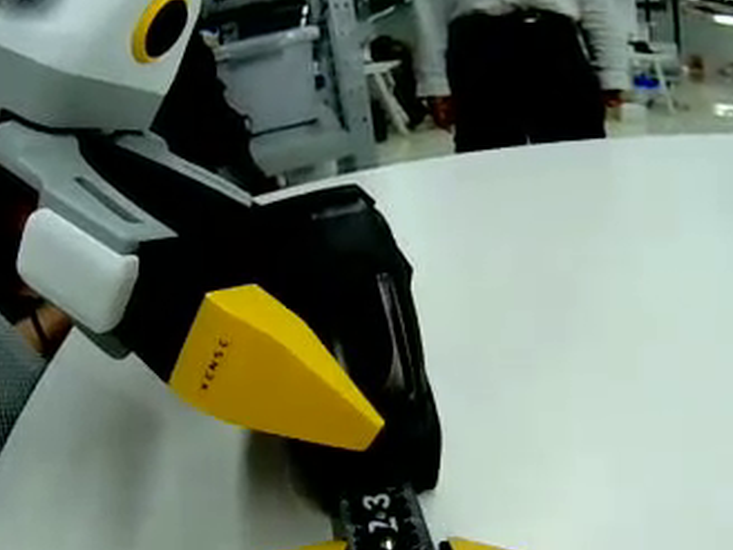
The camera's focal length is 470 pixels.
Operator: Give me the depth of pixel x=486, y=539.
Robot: ~13.3 centimetres.
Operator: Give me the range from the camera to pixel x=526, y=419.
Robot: ~17.8 centimetres.
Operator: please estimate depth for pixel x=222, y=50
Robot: ~115.2 centimetres.
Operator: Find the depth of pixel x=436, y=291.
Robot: ~28.5 centimetres.
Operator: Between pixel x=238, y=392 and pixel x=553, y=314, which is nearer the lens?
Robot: Pixel x=238, y=392.
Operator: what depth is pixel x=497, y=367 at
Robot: ~21.1 centimetres.
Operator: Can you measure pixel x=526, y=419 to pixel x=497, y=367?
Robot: ~3.7 centimetres.
